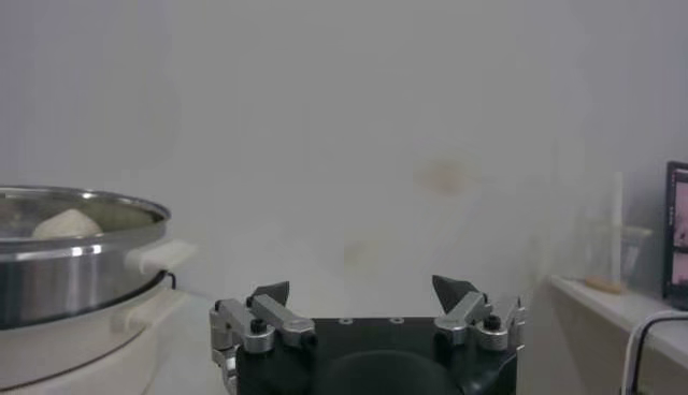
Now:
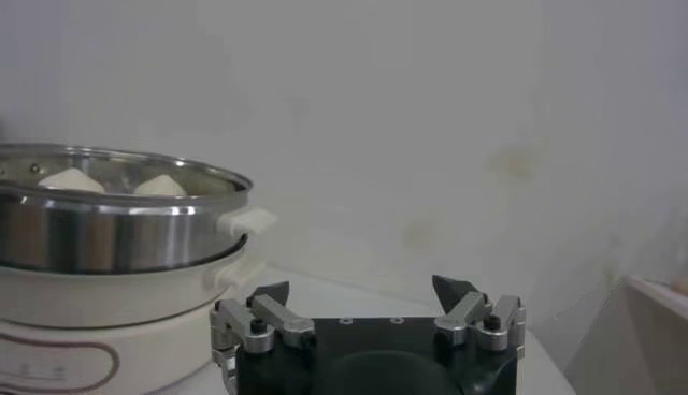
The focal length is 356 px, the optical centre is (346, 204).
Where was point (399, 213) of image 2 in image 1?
[334, 232]
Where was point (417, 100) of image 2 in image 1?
[344, 120]
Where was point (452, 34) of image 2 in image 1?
[372, 57]
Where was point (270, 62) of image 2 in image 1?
[193, 86]
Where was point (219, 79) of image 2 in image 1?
[140, 105]
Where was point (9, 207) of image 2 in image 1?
out of view
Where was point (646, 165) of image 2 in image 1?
[554, 173]
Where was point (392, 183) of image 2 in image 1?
[326, 202]
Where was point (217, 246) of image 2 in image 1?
[127, 285]
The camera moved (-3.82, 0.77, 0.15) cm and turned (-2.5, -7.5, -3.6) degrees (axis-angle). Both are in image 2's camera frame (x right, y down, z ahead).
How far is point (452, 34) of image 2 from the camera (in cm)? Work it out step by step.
Match in image 1: (372, 57)
Lens distortion: small
Corrected for the turn = (372, 57) rotated by (2.5, 7.5, 3.6) degrees = (431, 39)
Parallax in x = 431 − 452 = -21 px
Pixels from centre = 431 − 346 = 85 px
Depth = (focal length × move right − pixels from centre × move ahead) / parallax = (356 × (-3.82) − 85 × 0.15) / (-21) = (-1359.92 − 12.75) / (-21) = -1372.67 / (-21) = 65.4 cm
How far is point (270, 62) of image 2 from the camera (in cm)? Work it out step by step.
Match in image 1: (193, 86)
Lens distortion: small
Corrected for the turn = (193, 86) rotated by (2.5, 7.5, 3.6) degrees = (251, 66)
Parallax in x = 251 − 270 = -19 px
Pixels from centre = 251 − 346 = -95 px
Depth = (focal length × move right − pixels from centre × move ahead) / parallax = (356 × (-3.82) − (-95) × 0.15) / (-19) = (-1359.92 − (-14.25)) / (-19) = -1345.67 / (-19) = 70.8 cm
